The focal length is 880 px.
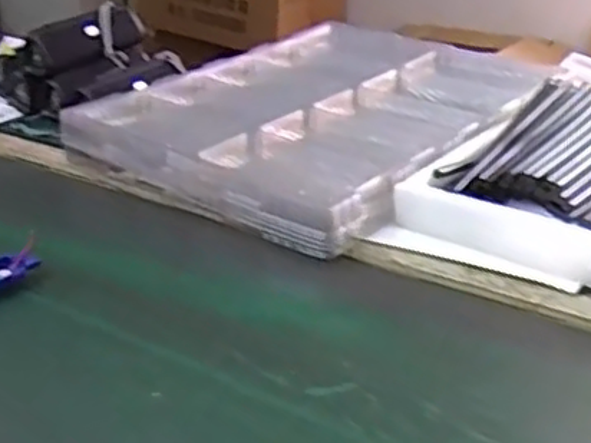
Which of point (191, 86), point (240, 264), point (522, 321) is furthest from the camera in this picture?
point (191, 86)

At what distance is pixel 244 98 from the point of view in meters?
1.246

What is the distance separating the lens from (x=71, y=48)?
4.067 ft

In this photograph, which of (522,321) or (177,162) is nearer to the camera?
(522,321)

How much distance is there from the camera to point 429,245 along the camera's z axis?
33.30 inches

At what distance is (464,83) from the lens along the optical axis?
128.2 centimetres

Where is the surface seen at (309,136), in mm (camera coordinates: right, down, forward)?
(17, -107, 1103)

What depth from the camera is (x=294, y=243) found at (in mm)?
884

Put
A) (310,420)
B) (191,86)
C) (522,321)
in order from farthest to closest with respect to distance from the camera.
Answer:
(191,86) → (522,321) → (310,420)

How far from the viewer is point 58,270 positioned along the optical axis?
0.859 m

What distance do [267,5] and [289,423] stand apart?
2.063 metres

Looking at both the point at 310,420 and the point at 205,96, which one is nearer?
the point at 310,420

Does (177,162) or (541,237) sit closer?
(541,237)

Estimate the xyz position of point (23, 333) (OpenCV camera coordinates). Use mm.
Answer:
(-251, 103, 805)

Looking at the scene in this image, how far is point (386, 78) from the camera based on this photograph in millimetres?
1235

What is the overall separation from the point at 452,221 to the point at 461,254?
34 millimetres

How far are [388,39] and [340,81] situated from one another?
0.429 ft

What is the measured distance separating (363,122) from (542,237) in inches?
15.43

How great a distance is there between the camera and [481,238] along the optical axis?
821 mm

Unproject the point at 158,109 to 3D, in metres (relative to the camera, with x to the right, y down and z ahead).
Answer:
(-0.177, -0.145, 1.127)

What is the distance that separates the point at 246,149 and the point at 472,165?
0.890 feet

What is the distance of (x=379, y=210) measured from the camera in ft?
2.882

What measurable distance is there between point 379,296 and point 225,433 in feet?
0.801
